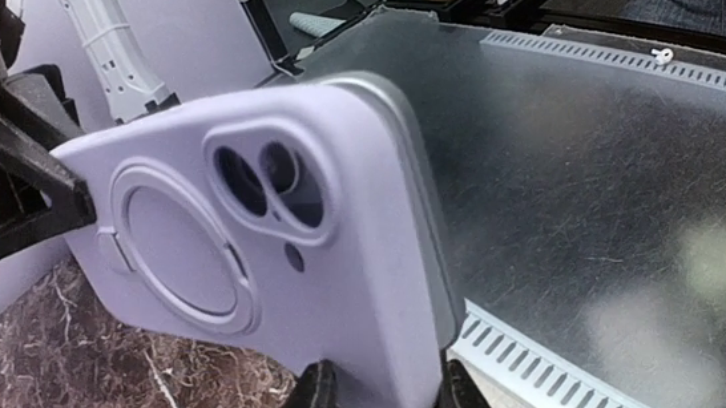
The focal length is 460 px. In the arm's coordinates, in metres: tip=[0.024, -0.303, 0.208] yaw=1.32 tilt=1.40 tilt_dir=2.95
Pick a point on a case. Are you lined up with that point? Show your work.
Case: at (265, 257)
Where the gripper would land if lowered vertically: (384, 380)
Offset right in the picture ≈ -0.014 m
Offset up in the picture ≈ 0.016 m
Picture right, in the arm's axes = (cos(yaw), sin(yaw)) = (cos(1.32), sin(1.32)) = (0.248, 0.969)
Picture up, in the arm's axes = (-sin(yaw), cos(yaw)) = (-0.969, 0.248)
Move = offset right × picture right + offset up × picture up = -0.014 × (0.248, 0.969) + 0.016 × (-0.969, 0.248) = (-0.019, -0.010) m
Target = tip + move = (0.024, -0.303) + (-0.019, -0.010) = (0.005, -0.313) m
Distance to move = √((-0.019)² + (-0.010)²) = 0.021 m
Lined up (within 0.02 m)? 0.021 ≥ 0.02, so no
